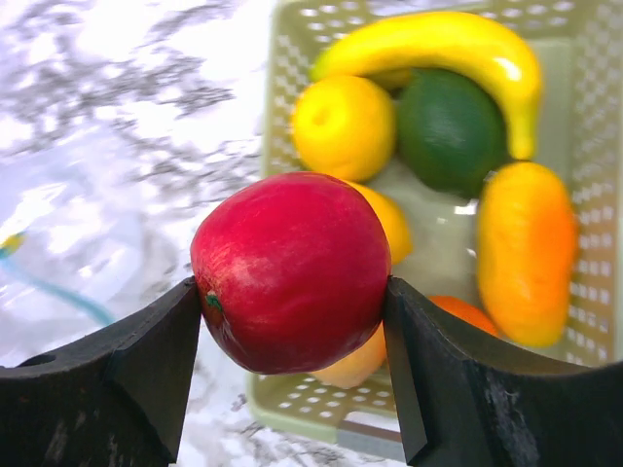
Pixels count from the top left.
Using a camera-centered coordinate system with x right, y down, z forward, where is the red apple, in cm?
(-0.7, 0.8, 11.5)

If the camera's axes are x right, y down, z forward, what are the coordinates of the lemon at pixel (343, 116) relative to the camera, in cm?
(1.9, -7.8, 24.9)

